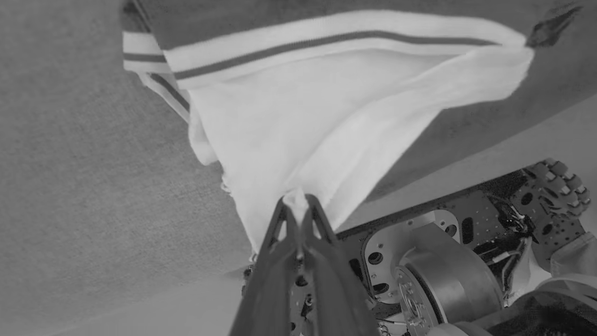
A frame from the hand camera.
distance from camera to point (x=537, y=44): 14.0 centimetres
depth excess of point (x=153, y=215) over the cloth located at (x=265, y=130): 5.0 centimetres
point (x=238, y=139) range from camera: 12.4 centimetres
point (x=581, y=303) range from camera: 24.6 centimetres
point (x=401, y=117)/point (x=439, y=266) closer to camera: point (x=401, y=117)
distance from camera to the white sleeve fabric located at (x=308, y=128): 12.6 centimetres
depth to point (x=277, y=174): 12.6 centimetres
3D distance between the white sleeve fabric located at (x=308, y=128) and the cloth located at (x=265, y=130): 1.9 centimetres
